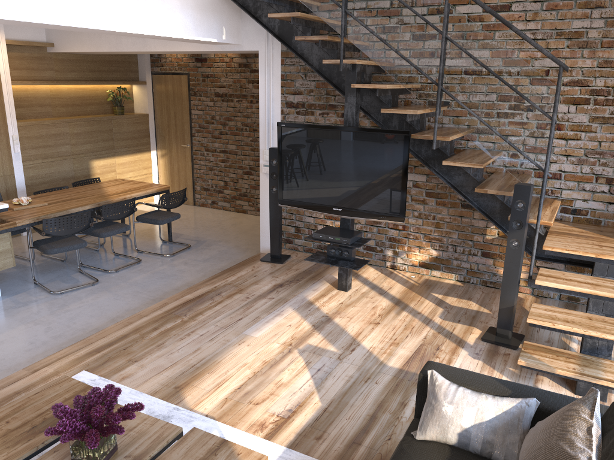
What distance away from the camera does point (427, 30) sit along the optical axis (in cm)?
385

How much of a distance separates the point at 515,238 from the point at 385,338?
3.93 feet

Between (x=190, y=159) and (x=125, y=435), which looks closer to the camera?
(x=125, y=435)

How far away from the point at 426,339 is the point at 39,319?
3.34 meters

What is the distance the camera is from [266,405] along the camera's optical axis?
320 centimetres

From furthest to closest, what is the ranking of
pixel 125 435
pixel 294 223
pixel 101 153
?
pixel 101 153 → pixel 294 223 → pixel 125 435

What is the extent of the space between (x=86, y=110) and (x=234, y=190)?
8.23ft

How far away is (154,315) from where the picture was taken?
4.36m

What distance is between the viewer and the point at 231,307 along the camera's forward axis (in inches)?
179

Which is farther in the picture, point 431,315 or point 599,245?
point 431,315

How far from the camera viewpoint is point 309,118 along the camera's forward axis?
555 centimetres

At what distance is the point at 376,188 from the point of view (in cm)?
437

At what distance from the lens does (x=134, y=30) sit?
4417 mm

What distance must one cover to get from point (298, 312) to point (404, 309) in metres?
0.91

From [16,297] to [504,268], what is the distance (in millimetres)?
4452

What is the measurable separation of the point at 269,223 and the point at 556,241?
2800mm

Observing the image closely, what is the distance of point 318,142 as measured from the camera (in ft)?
14.8

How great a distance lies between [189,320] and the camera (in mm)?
4280

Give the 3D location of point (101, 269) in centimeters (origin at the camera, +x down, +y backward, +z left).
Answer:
(35, -585, 226)

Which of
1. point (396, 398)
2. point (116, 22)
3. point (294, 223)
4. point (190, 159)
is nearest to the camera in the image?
point (396, 398)

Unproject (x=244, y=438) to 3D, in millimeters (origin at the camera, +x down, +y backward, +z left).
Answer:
(1089, -2892, 341)

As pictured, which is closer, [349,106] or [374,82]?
[349,106]

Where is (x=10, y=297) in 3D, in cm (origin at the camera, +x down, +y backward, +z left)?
(58, -516, 288)
